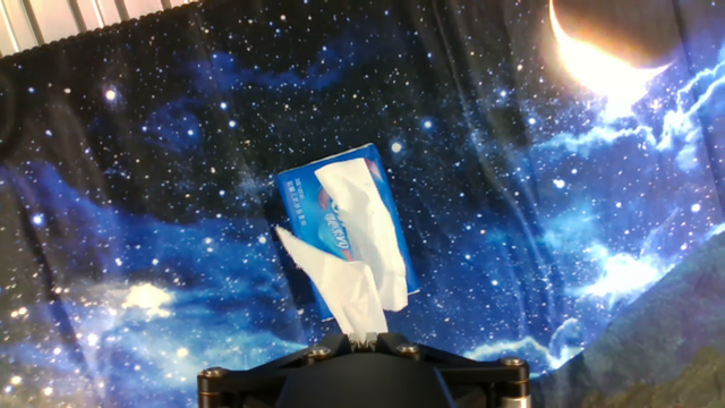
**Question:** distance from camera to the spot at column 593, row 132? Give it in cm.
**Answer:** 50.5cm

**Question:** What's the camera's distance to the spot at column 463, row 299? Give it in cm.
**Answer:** 51.1cm

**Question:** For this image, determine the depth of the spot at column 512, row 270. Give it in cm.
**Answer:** 51.1cm

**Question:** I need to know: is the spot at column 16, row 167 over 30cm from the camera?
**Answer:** yes

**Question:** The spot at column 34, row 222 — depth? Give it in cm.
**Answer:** 47.5cm

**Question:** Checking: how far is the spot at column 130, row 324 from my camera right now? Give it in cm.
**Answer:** 49.1cm

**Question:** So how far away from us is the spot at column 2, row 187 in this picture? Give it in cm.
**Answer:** 47.0cm

